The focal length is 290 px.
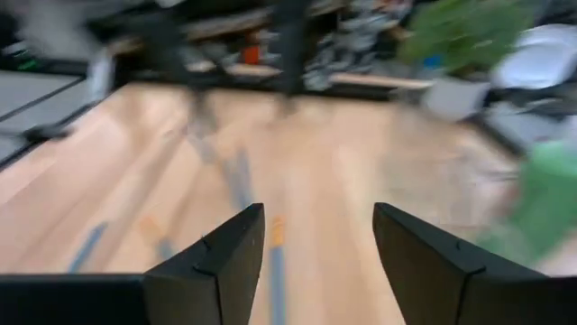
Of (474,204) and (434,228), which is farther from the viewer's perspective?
(474,204)

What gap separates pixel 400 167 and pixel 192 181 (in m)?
0.30

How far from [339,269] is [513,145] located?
418mm

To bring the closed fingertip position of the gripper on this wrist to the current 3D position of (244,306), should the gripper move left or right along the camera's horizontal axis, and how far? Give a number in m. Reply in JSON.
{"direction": "left", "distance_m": 0.023}

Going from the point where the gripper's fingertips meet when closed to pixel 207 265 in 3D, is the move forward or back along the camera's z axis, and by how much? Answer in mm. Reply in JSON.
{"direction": "back", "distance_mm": 49}

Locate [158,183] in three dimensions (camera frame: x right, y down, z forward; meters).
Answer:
(-0.163, 0.023, 0.356)

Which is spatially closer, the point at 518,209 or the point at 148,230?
the point at 518,209

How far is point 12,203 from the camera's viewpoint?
1.014 feet

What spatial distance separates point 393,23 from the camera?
2.15 m

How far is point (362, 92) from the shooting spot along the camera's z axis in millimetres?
647

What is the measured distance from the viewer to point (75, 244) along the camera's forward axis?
0.27 meters

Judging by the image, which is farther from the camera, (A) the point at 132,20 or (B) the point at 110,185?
(B) the point at 110,185

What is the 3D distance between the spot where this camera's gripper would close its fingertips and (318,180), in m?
0.28

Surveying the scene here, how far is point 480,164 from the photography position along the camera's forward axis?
0.46 metres

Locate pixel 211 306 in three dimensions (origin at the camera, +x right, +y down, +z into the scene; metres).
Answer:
(-0.015, 0.027, 0.055)

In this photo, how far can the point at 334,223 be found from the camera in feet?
1.07

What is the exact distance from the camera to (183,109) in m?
0.54

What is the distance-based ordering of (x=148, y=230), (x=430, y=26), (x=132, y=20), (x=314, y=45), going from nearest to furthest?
1. (x=132, y=20)
2. (x=314, y=45)
3. (x=148, y=230)
4. (x=430, y=26)

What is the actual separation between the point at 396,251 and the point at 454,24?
0.52 metres

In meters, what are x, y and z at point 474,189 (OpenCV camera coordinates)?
(0.256, 0.034, 0.402)

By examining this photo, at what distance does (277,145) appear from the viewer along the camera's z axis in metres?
0.46

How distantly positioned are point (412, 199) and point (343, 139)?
16.6 centimetres

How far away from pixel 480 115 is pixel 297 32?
546 millimetres

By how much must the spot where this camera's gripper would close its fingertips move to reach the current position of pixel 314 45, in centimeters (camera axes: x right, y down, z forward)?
(0.7, -11.0, 11.4)

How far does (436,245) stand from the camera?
7.0 centimetres

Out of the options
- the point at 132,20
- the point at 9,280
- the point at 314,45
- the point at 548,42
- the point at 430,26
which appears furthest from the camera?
the point at 548,42

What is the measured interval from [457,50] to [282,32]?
42.6 centimetres
